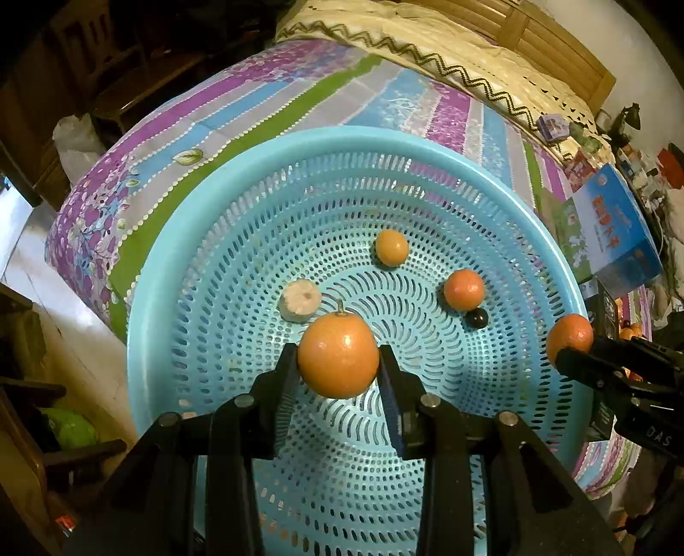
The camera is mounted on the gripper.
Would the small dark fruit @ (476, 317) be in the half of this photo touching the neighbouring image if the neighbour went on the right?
Yes

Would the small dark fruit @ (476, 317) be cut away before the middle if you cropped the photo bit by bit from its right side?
Yes

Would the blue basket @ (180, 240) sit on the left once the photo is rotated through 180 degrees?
No

